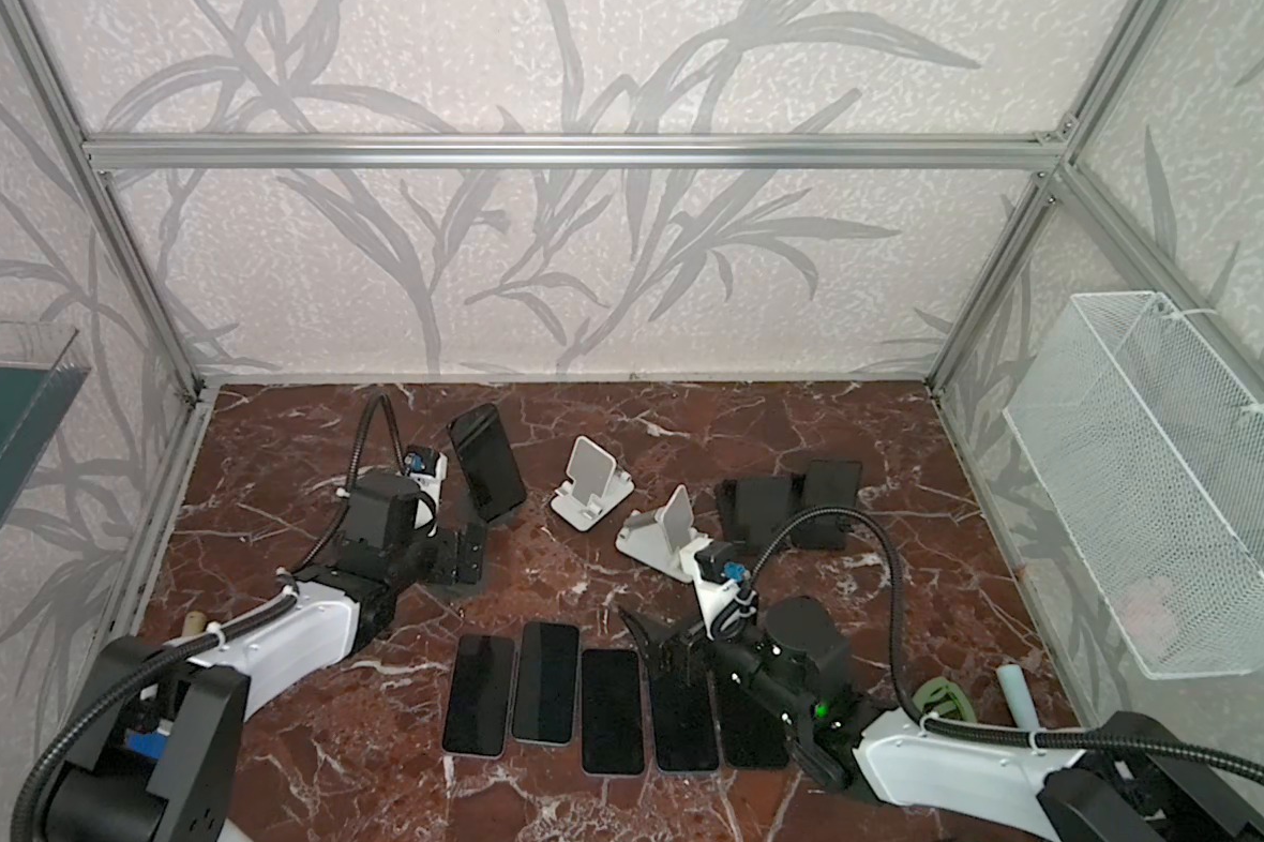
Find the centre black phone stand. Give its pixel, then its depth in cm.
(753, 510), 100.5 cm
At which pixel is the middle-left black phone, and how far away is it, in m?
(479, 663), 0.945 m
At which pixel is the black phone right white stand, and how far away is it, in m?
(750, 721), 0.740 m
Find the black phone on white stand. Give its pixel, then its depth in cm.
(548, 647), 96.4 cm
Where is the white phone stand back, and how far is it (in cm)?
(595, 485), 103.6 cm
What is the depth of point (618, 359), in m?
1.272
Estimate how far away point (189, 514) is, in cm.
109.5
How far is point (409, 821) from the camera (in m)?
0.835
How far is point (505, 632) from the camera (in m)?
0.976
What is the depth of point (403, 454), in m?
0.825
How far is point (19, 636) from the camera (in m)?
0.890
